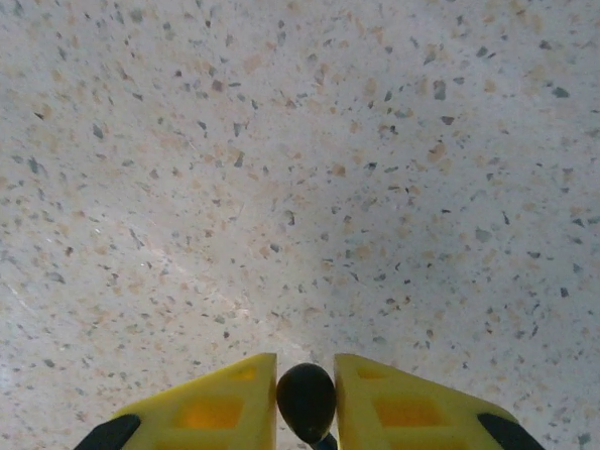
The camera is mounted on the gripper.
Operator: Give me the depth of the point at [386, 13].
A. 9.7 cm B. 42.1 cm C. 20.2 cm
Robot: A.
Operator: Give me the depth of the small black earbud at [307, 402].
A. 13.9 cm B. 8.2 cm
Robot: B.
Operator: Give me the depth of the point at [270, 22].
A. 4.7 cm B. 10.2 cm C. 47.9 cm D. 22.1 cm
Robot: B.
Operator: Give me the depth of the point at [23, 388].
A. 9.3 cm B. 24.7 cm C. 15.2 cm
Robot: C.
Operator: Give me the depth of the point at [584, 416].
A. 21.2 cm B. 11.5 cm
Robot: B.
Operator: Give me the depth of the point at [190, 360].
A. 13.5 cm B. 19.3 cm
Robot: A.
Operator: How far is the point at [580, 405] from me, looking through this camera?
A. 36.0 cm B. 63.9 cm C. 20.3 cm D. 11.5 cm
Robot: D.
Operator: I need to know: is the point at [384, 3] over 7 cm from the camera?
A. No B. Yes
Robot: B.
